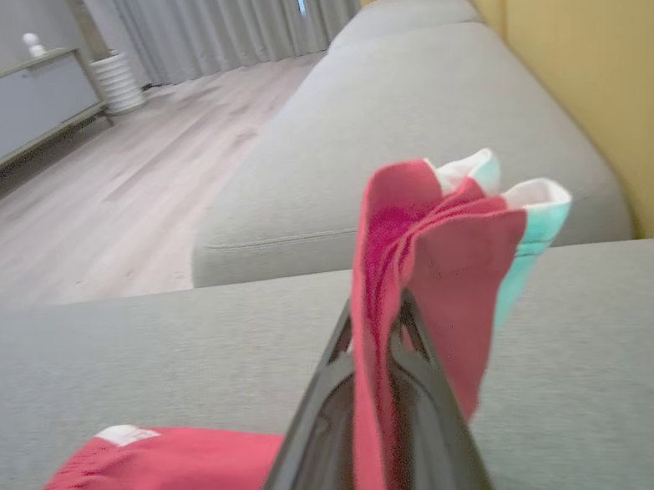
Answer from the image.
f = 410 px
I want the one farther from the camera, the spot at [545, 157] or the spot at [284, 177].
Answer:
spot at [284, 177]
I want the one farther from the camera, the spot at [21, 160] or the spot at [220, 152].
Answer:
spot at [21, 160]
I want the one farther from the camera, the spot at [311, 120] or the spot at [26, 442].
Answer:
spot at [311, 120]
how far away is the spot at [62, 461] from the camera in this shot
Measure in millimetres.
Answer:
256
